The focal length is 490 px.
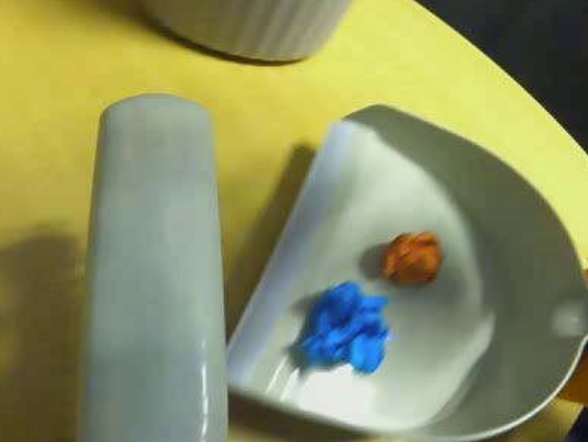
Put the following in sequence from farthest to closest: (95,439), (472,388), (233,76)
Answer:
(233,76), (472,388), (95,439)

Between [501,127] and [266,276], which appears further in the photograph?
[501,127]

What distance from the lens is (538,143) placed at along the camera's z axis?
0.459 metres

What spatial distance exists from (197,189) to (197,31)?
245 mm

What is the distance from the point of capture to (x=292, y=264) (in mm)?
238

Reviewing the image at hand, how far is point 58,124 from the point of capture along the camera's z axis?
24.3 centimetres

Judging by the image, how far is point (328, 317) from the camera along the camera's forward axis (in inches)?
8.82

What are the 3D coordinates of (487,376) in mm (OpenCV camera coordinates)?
(112, 90, 240)

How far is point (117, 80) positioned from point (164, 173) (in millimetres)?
190

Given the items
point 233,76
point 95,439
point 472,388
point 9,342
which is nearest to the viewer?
point 95,439

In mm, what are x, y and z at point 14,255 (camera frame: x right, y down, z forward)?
(-125, 17, 191)

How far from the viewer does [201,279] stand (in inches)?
4.64

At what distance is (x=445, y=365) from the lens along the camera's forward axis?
0.241m

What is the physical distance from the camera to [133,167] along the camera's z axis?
0.415ft

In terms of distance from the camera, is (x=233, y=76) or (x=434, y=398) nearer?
(x=434, y=398)

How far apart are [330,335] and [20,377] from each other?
0.138 metres

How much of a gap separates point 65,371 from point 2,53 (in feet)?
0.787

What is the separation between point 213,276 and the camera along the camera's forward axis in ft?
0.399

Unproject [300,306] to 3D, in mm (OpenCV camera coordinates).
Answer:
(4, 46, 228)

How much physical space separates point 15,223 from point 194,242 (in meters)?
0.130

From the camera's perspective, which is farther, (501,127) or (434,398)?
(501,127)

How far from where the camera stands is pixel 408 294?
0.258m

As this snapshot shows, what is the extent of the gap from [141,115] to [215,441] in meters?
0.105
